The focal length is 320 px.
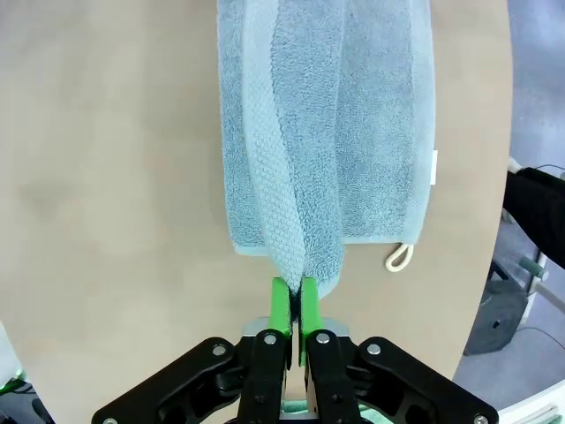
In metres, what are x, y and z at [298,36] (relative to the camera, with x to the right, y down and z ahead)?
(0.008, -0.099, 0.156)

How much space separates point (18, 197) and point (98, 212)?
0.103 metres

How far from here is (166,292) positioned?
281mm

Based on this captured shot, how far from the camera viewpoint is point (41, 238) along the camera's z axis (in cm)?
25.8

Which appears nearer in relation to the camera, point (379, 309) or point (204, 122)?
point (204, 122)

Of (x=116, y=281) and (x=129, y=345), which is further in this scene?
(x=129, y=345)

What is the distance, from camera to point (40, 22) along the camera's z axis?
0.639 feet

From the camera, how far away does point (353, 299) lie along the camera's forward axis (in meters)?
0.294

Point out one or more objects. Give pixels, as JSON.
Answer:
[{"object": "towel", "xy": [327, 124]}]

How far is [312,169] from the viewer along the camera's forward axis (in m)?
0.154

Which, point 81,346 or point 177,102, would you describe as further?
point 81,346

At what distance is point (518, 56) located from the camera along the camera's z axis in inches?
40.85

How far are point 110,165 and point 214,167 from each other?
9.3cm

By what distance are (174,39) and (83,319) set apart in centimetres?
29.1

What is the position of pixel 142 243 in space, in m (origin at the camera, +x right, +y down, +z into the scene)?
(-0.125, 0.022, 0.265)

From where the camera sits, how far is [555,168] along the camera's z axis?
1.201 meters

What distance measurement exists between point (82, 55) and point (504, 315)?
1272mm

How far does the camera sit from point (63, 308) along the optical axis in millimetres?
282
